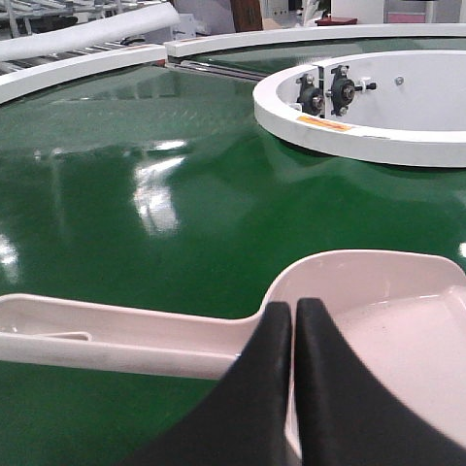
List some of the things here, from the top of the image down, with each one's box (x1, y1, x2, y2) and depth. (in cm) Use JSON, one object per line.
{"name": "black mechanical part", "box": [330, 65, 378, 116], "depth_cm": 102.6}
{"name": "black mechanical part", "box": [297, 74, 324, 116], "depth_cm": 94.1}

